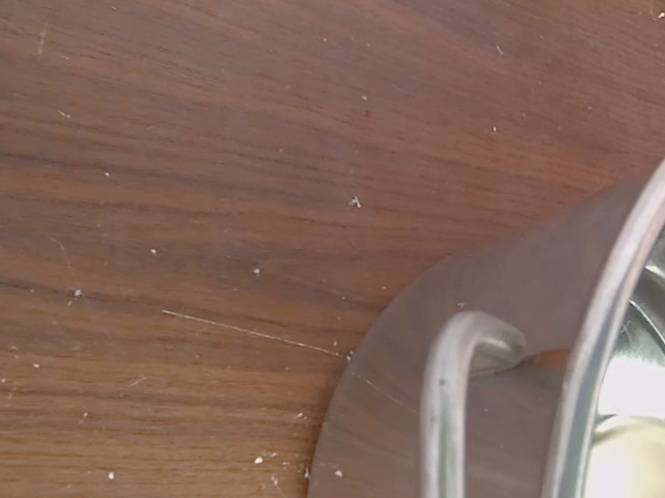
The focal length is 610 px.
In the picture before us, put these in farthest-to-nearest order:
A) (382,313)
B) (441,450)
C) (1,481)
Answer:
(382,313), (1,481), (441,450)

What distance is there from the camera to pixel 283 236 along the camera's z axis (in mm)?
281

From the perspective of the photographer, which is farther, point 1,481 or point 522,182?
point 522,182

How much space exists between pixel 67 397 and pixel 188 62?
0.137 meters

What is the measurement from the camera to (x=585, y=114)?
13.68 inches

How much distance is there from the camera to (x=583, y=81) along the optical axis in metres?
0.351

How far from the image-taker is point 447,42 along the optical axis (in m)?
0.326

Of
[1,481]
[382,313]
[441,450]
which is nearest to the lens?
[441,450]

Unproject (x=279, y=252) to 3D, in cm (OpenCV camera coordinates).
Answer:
(-2.1, 0.3, 27.9)

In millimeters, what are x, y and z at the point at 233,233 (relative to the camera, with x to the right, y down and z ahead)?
(-40, -5, 275)

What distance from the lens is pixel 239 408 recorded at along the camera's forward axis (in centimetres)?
26.2

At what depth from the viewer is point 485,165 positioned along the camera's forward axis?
32.0 cm

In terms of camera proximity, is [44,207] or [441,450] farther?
[44,207]

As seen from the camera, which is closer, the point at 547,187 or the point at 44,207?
the point at 44,207

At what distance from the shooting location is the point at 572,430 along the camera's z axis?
0.351 feet

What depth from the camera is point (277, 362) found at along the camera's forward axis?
0.270 meters

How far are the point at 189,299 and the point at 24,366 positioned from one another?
0.198 feet

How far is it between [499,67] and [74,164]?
0.699ft

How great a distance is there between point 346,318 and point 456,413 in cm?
19.0

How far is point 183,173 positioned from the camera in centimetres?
27.4

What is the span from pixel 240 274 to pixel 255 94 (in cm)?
7.7

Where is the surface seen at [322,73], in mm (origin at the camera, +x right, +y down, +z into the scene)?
(-2, -77, 302)

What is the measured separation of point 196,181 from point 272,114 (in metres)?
0.045
